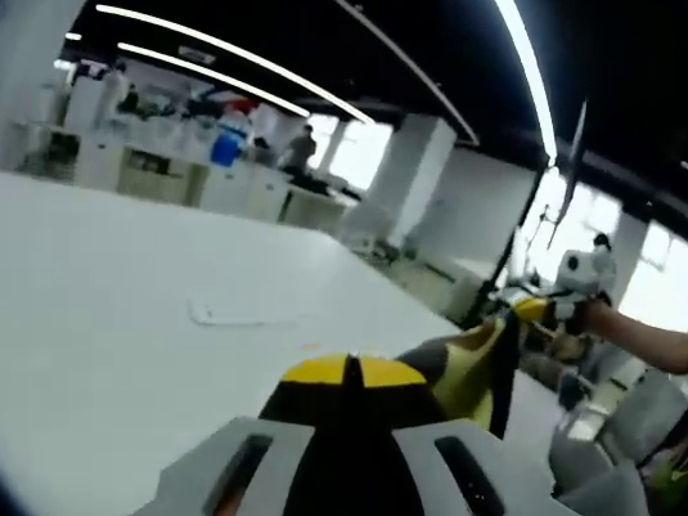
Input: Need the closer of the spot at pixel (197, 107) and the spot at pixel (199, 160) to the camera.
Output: the spot at pixel (199, 160)
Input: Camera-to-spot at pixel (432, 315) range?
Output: about 2.8 feet
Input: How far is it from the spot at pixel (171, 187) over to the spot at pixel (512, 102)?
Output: about 16.7 feet
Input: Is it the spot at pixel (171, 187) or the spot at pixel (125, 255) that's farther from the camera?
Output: the spot at pixel (171, 187)
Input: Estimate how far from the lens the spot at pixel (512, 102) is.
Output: about 8.3 feet
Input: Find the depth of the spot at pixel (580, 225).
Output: about 9.3 feet
